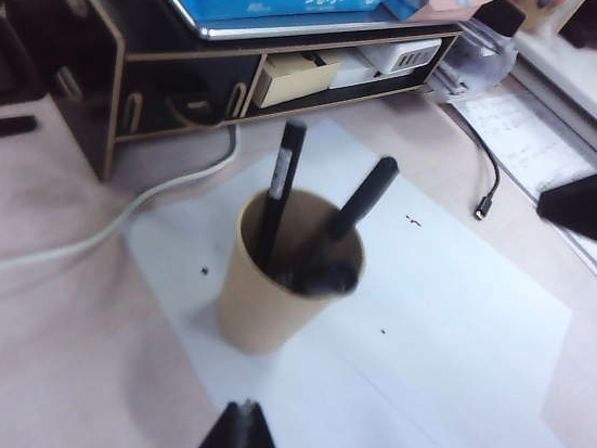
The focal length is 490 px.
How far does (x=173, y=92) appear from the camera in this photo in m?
0.323

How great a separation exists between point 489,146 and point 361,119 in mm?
170

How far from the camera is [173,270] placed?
333 mm

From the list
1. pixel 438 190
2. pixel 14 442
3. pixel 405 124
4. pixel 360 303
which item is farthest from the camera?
pixel 405 124

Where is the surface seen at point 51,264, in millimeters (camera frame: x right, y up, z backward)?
(-153, -25, -305)

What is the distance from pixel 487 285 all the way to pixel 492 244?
0.056m

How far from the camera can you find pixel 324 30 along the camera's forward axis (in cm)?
37.4

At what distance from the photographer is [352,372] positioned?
1.099 ft

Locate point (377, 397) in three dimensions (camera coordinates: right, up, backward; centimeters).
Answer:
(5.3, -11.6, -33.0)

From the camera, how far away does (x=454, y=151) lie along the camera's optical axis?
557 mm

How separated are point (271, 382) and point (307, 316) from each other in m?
0.070

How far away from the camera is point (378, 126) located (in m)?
0.532

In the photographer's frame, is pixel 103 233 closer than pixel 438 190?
Yes

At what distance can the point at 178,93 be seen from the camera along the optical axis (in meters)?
0.326

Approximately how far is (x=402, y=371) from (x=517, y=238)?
226 mm

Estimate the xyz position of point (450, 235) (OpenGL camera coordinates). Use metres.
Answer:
(0.142, -0.011, -0.462)

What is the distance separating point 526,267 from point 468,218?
0.069 m

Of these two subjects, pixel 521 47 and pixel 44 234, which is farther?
pixel 521 47

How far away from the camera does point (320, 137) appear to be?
19.00 inches

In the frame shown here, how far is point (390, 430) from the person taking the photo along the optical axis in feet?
1.047

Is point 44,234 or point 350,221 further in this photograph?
point 44,234

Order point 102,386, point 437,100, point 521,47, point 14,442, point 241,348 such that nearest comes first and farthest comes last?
1. point 14,442
2. point 102,386
3. point 241,348
4. point 437,100
5. point 521,47

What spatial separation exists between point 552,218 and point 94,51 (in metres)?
0.264
